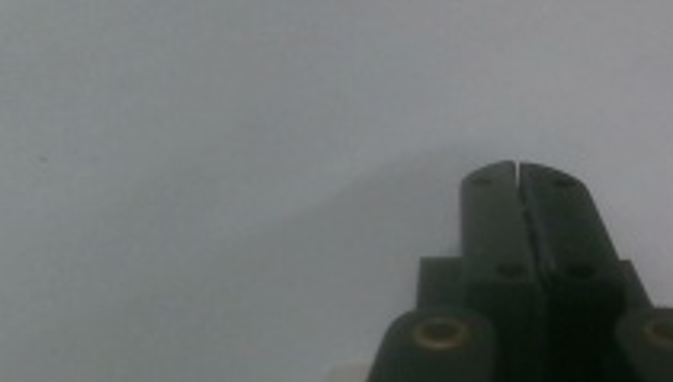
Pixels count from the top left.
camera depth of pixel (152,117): 0.131 m
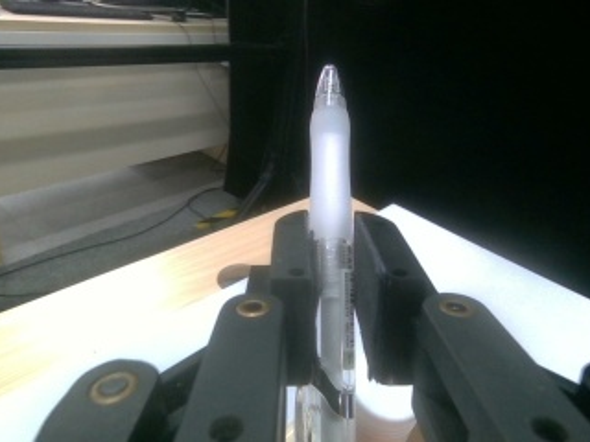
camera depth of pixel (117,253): 1.470 m
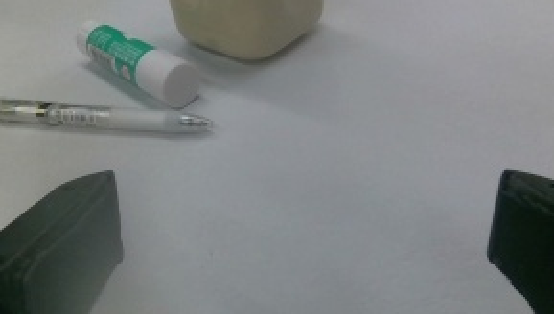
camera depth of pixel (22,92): 0.250 m
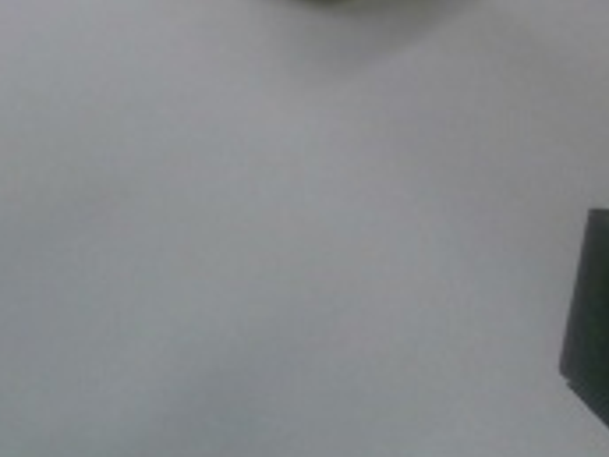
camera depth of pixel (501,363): 0.211 m
